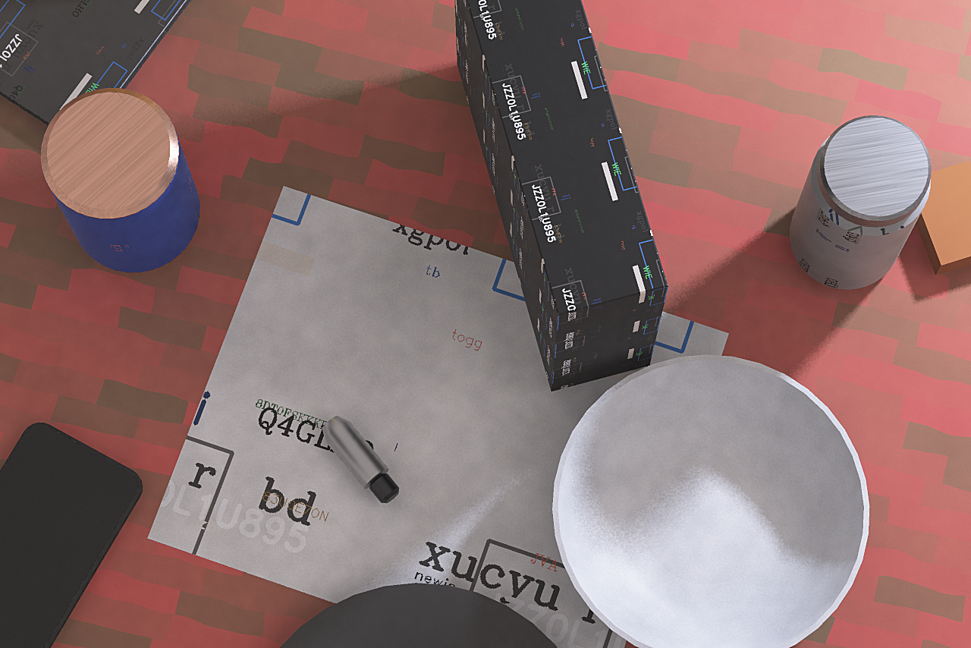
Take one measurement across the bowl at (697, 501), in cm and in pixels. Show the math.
Physical size ~ 17.0 cm
Edge pixels: (553, 501), (868, 501)
Size in the image = 868 - 553 = 315 px
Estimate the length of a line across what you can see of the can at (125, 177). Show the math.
Physical size ~ 7.2 cm
Edge pixels: (61, 210), (182, 150)
Size in the image = sqrt((182 - 61)**2 + (210 - 150)**2) = 135 px
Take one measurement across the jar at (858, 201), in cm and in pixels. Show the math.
Physical size ~ 6.2 cm
Edge pixels: (807, 176), (912, 228)
Size in the image = sqrt((912 - 807)**2 + (228 - 176)**2) = 117 px
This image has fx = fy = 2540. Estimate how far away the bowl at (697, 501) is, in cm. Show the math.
Depth = focal length * physical size / size in the image = 2540 * 17.0 / 315 = 137.1 cm
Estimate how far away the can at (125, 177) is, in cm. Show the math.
Depth = focal length * physical size / size in the image = 2540 * 7.2 / 135 = 135.5 cm
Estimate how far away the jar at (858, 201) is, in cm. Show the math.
Depth = focal length * physical size / size in the image = 2540 * 6.2 / 117 = 134.6 cm
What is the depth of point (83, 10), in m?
1.487
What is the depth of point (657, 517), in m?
1.412
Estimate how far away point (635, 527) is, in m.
1.410
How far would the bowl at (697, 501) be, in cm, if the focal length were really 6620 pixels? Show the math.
Depth = focal length * physical size / size in the image = 6620 * 17.0 / 315 = 357.3 cm
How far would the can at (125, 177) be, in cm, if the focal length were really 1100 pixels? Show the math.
Depth = focal length * physical size / size in the image = 1100 * 7.2 / 135 = 58.7 cm
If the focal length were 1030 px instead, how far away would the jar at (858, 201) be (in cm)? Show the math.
Depth = focal length * physical size / size in the image = 1030 * 6.2 / 117 = 54.6 cm
